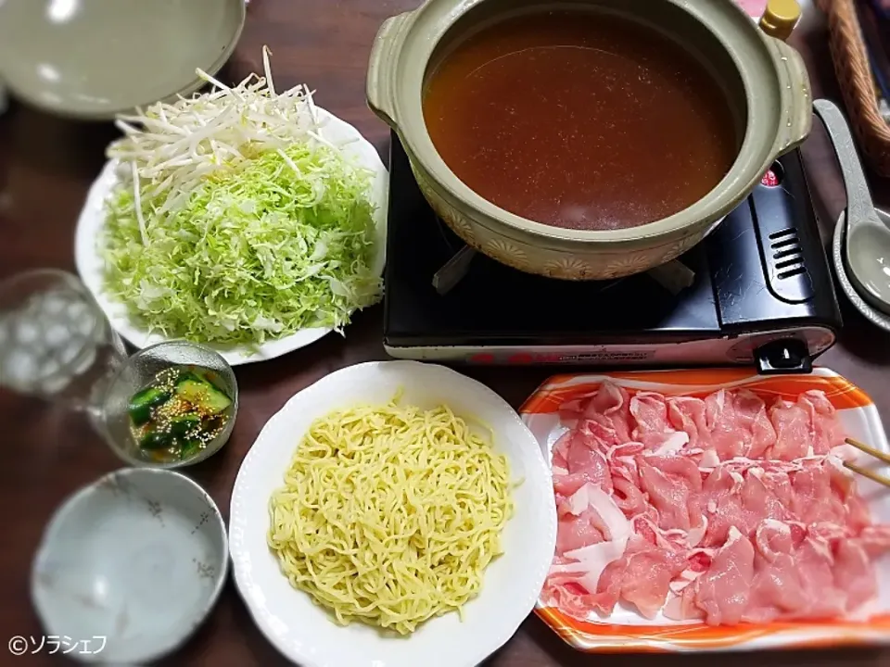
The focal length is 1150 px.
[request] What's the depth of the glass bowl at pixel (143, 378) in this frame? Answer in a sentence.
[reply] Looking through the camera, the glass bowl at pixel (143, 378) is about 0.890 m away.
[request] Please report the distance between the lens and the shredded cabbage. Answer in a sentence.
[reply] The camera is separated from the shredded cabbage by 0.891 m.
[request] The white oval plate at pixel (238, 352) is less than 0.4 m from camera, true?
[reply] No.
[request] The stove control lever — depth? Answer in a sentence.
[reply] From the viewpoint of this photo, the stove control lever is 0.864 m away.
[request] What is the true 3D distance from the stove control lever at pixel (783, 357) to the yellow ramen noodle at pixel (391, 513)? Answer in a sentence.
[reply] The vector from the stove control lever at pixel (783, 357) to the yellow ramen noodle at pixel (391, 513) has a length of 0.315 m.
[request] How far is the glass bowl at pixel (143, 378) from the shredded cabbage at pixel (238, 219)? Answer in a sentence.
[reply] The Euclidean distance from the glass bowl at pixel (143, 378) to the shredded cabbage at pixel (238, 219) measures 0.143 m.
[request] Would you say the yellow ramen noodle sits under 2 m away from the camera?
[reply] Yes.
